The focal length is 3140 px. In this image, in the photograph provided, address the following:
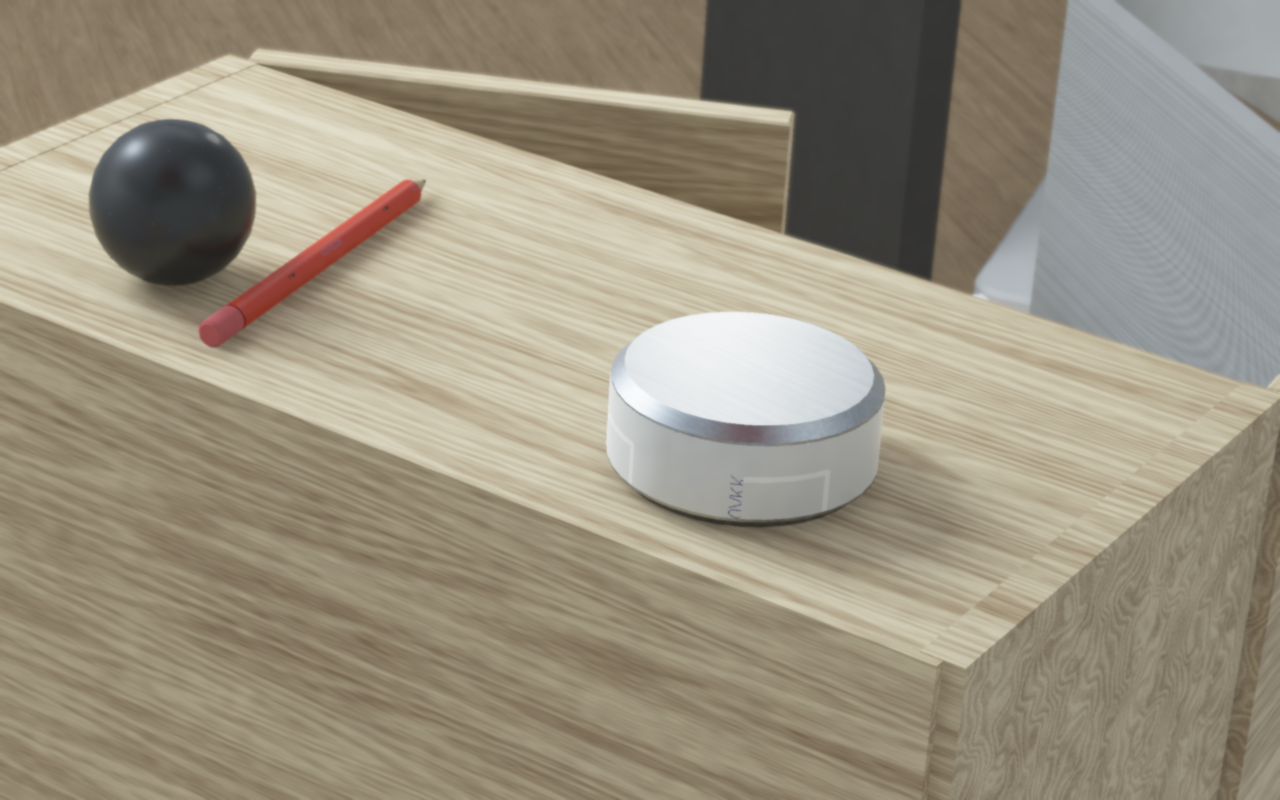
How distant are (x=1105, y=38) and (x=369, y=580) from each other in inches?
59.97

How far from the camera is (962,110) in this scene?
5323 mm

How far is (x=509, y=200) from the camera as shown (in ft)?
3.798

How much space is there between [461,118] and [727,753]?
40.0 centimetres

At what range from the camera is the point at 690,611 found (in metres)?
0.931

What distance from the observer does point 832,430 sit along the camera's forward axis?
94.1cm

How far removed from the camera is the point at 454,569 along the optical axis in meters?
0.982

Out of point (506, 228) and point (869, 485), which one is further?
point (506, 228)

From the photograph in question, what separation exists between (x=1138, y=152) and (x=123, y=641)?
144.1cm

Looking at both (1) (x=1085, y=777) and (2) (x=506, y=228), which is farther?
(2) (x=506, y=228)

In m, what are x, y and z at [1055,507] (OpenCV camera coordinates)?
(0.129, 0.033, 0.972)

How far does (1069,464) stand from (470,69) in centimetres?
442.7

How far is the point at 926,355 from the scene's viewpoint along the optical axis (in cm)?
106.2

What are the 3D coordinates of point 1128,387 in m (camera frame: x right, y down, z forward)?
(0.163, -0.004, 1.049)

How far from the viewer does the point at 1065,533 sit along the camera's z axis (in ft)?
3.139

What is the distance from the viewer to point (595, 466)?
979 mm

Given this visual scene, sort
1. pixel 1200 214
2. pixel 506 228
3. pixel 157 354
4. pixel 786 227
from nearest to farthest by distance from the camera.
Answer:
pixel 157 354 → pixel 506 228 → pixel 1200 214 → pixel 786 227
